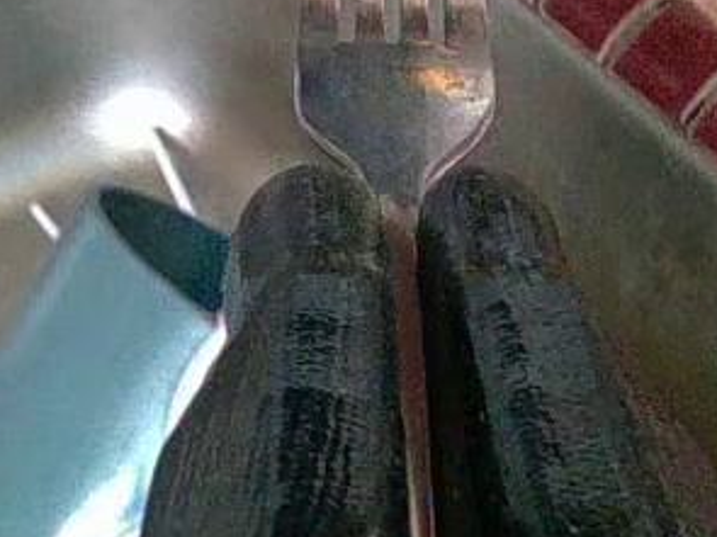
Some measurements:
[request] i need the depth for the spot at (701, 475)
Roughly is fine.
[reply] 3 in
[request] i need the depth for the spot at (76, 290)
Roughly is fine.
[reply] 7 in
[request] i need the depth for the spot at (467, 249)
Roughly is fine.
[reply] 3 in
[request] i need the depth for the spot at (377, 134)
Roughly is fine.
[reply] 5 in
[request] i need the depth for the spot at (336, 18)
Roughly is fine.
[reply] 5 in
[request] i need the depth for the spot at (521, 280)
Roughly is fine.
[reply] 3 in
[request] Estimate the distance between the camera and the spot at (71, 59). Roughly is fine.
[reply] 12 in
